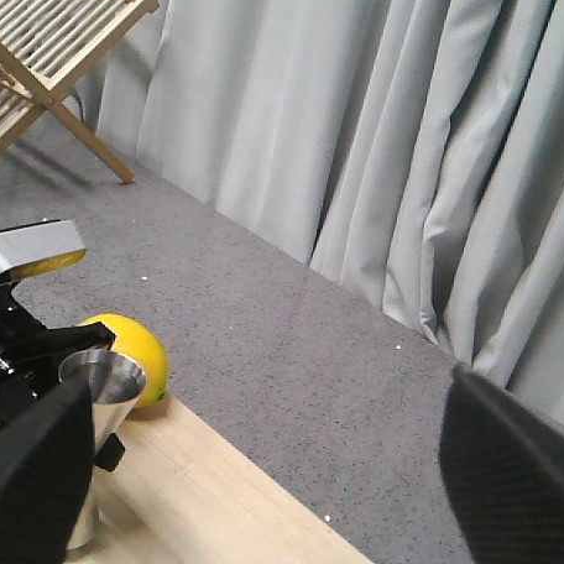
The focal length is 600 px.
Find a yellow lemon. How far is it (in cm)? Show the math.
Location: (134, 341)
Edges: (107, 313), (162, 396)
Apparent span = √((162 − 107)² + (396 − 313)²) = 100 px
True span ≈ 7.9 cm
Depth = focal length × true span ÷ apparent span = 600 × 7.9 ÷ 100 = 47.4 cm
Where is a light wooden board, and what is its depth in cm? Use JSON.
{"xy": [183, 499], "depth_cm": 42.5}
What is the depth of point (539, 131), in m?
0.572
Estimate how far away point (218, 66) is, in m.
0.847
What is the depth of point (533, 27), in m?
0.560
